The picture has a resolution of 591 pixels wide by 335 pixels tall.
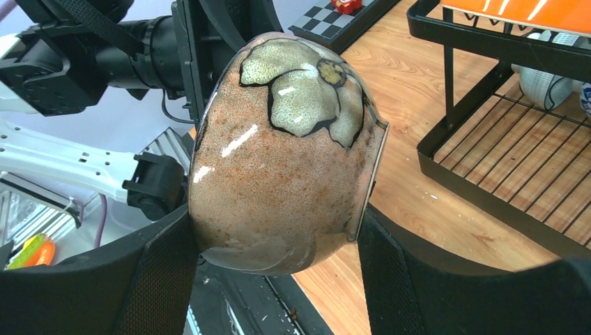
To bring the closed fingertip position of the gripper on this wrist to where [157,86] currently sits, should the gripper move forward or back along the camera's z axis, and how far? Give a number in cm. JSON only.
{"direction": "forward", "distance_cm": 10.3}

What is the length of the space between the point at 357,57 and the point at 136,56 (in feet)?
1.539

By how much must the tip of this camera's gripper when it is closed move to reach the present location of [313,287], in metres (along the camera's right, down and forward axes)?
(0.033, 0.142, 0.247)

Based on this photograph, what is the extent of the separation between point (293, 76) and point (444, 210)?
0.335 meters

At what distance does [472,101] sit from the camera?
1.261 ft

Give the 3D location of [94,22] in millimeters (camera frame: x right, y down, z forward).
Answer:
(-141, -101, 210)

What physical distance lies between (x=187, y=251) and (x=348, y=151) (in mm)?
76

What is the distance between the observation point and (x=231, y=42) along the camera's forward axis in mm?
184

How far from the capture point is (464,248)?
0.346 metres

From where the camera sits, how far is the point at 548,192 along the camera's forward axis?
34.0 centimetres

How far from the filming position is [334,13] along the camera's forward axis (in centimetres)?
66.0

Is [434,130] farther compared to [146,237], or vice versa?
[434,130]

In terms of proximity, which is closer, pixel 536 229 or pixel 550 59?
pixel 550 59

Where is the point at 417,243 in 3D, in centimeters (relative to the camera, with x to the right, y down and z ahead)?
(3.8, 2.4, 9.1)

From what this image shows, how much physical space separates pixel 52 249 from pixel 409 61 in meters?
0.860

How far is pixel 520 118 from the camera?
39.8cm

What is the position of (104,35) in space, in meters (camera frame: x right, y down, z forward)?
(-0.138, -0.096, 0.218)

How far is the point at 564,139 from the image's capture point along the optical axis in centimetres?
36.3

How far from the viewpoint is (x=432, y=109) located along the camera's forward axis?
0.466m

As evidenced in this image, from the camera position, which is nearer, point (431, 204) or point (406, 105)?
point (431, 204)

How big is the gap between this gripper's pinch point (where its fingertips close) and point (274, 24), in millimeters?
166

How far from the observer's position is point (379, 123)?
0.456ft

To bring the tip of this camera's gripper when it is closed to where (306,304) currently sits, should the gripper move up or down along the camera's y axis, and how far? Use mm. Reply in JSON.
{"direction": "down", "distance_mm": 162}

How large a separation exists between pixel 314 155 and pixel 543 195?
36.2 centimetres

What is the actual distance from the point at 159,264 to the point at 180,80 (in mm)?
180

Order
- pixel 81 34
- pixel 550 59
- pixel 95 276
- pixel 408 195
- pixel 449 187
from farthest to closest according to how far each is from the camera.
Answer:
pixel 408 195
pixel 449 187
pixel 81 34
pixel 550 59
pixel 95 276

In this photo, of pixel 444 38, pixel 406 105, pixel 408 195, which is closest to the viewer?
pixel 444 38
